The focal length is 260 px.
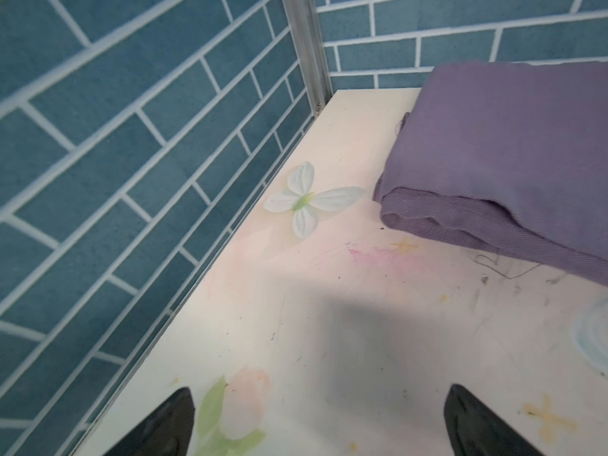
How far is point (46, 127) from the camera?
204 mm

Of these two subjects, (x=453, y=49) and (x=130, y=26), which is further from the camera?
(x=453, y=49)

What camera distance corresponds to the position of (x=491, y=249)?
19.6cm

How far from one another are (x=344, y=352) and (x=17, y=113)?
276mm

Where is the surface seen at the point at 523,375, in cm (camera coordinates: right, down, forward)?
(13.9, 8.7, 14.7)

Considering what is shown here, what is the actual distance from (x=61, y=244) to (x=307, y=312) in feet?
0.70

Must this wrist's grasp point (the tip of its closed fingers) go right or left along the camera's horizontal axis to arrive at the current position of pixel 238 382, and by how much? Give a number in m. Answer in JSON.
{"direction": "left", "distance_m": 0.056}

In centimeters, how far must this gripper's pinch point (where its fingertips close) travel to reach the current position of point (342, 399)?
9.8

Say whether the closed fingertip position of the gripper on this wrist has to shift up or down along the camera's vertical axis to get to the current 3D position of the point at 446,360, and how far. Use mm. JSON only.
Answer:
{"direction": "down", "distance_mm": 28}

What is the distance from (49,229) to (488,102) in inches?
15.73

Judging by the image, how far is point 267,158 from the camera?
1.343 ft

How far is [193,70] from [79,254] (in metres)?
0.20

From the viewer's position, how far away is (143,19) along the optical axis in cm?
24.1

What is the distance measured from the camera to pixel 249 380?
0.20 metres

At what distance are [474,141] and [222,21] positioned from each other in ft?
0.95

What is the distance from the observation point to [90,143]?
227mm

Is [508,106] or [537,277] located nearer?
[537,277]

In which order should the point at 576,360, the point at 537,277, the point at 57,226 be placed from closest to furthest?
the point at 576,360 → the point at 537,277 → the point at 57,226

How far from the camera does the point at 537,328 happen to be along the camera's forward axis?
15.9 cm

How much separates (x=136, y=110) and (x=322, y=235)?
7.94 inches

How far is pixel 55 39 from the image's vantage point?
0.20m

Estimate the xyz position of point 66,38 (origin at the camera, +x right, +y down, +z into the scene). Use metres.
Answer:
(-0.170, -0.127, 0.204)

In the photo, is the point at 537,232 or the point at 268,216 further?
the point at 268,216

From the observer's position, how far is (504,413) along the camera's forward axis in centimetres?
13.9

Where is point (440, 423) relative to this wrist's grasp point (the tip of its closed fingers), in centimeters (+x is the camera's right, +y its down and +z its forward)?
(8.0, 5.6, 5.5)

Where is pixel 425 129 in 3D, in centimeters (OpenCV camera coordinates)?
(11.3, -8.5, 23.8)

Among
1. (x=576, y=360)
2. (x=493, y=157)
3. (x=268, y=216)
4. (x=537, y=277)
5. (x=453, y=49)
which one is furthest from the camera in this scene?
(x=453, y=49)
